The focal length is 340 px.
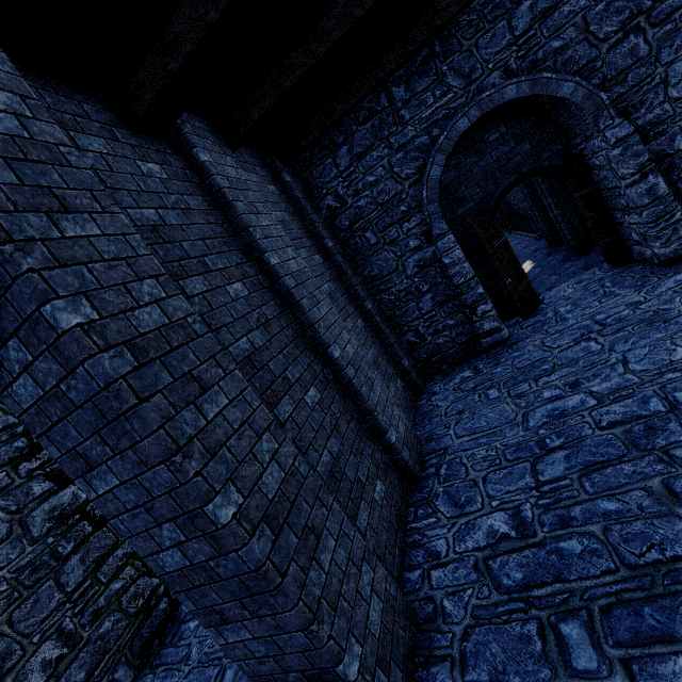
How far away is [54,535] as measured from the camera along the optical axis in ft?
16.2

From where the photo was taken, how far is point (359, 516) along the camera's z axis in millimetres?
3697

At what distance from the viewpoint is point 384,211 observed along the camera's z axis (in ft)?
23.3

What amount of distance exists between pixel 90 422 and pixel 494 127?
28.3 feet

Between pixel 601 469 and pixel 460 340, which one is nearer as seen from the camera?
pixel 601 469

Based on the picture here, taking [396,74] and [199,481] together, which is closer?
[199,481]

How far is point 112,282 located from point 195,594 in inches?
90.6

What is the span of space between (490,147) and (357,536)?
26.0 feet

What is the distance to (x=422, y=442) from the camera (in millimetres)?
5855

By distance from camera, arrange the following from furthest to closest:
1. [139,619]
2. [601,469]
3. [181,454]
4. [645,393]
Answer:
[139,619] > [645,393] > [601,469] > [181,454]

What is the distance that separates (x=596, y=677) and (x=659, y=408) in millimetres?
2805

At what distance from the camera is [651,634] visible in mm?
2312

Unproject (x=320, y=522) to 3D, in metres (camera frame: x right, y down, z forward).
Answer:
(-0.17, 1.52, 2.85)

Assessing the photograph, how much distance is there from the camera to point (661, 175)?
5.70 metres

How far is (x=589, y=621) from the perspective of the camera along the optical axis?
8.39 feet

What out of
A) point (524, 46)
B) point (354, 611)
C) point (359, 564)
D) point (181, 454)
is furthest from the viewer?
point (524, 46)

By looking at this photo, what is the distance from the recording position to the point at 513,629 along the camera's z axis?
2.80 m

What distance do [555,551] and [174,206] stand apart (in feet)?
16.5

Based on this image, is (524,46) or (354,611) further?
(524,46)

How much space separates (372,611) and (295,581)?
3.16ft

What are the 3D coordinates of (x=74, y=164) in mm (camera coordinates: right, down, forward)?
(-1963, -1297, 2508)

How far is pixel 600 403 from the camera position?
4.36 meters

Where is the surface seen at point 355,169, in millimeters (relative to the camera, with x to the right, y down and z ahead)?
(294, -3495, 6969)
